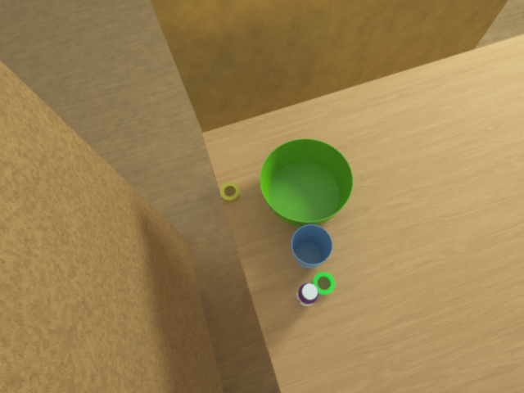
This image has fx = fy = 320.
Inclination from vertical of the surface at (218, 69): 0°
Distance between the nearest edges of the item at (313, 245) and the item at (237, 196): 200 mm
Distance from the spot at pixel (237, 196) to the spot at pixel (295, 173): 174 mm
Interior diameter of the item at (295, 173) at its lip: 221 mm
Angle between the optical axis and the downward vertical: 23°
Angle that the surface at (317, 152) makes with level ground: 80°
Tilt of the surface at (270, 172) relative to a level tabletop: 78°
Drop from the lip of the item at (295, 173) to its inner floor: 95 mm
